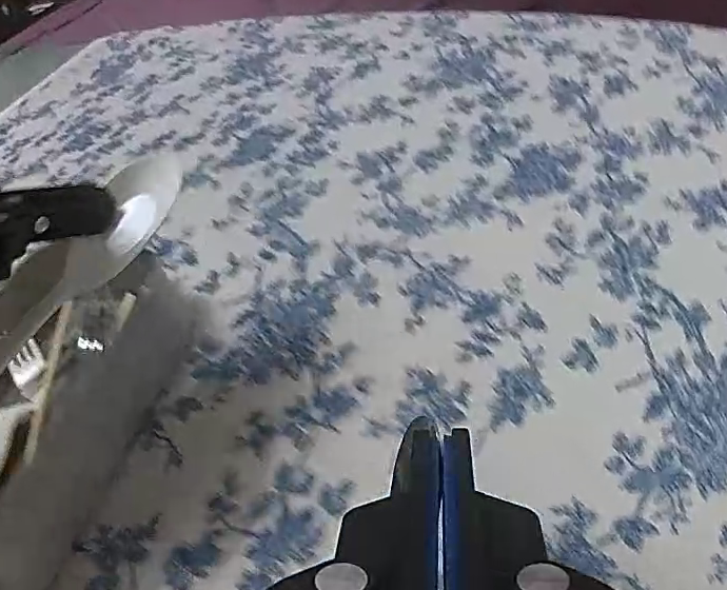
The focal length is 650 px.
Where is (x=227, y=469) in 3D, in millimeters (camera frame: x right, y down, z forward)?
(-67, 84, 304)

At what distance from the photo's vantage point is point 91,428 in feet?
0.976

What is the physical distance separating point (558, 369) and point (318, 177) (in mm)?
238

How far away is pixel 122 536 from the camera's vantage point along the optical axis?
0.942 ft

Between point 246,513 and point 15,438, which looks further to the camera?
point 15,438

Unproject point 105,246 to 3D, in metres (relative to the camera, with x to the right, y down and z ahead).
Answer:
(-0.102, -0.019, 0.243)

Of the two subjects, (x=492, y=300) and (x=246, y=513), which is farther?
(x=492, y=300)

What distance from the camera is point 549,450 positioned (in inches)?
10.73

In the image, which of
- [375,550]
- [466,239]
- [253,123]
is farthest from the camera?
[253,123]

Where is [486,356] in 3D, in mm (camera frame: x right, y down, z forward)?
(61, 31, 318)

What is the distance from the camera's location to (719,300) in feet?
1.005

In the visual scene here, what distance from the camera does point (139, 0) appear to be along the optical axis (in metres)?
1.414

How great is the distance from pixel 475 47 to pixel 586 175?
8.95 inches

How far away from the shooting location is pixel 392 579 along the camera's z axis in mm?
83

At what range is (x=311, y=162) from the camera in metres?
0.478

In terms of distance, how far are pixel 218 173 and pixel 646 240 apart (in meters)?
0.322

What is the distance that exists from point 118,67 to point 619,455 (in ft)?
2.404

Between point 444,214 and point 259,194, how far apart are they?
0.141 meters

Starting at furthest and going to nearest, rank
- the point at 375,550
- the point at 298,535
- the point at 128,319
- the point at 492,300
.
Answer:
1. the point at 492,300
2. the point at 128,319
3. the point at 298,535
4. the point at 375,550

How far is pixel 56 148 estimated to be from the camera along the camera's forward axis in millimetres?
620

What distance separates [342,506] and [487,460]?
6.7cm

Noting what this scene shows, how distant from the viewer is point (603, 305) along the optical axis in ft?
1.064

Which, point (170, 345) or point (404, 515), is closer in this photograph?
point (404, 515)
